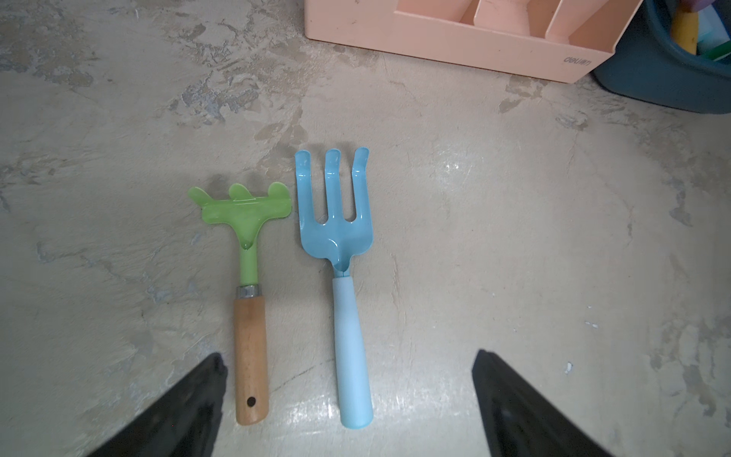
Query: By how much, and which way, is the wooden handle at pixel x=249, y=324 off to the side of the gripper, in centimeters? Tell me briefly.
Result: Should be 7.5 cm to the left.
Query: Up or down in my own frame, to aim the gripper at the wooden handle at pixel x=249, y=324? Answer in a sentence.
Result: It's down.
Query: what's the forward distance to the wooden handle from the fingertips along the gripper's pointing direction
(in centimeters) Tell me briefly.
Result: Looks like 7.2 cm.
